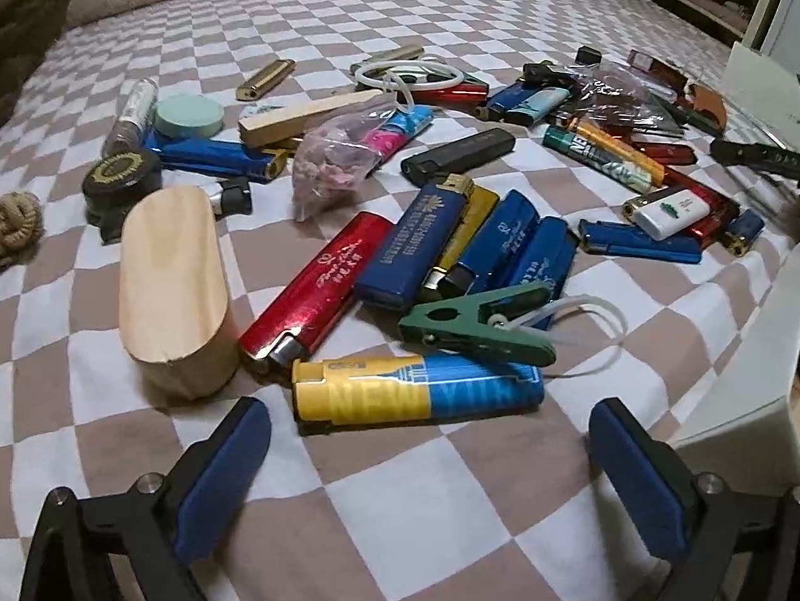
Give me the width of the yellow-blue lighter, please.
2.1 centimetres
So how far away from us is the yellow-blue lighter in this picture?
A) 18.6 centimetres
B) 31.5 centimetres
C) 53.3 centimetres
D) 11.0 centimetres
D
